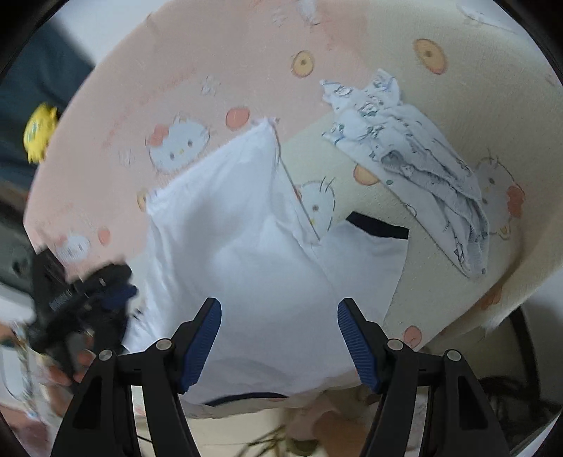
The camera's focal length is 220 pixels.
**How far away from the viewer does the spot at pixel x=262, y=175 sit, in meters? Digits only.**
0.385

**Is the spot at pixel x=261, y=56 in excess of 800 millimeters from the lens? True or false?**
false

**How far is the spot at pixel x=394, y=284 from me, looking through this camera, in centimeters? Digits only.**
24.3

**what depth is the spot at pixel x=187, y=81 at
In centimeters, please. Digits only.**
39.5

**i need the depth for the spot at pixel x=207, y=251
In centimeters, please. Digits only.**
38.1

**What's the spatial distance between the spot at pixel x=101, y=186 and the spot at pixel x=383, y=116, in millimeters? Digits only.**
760

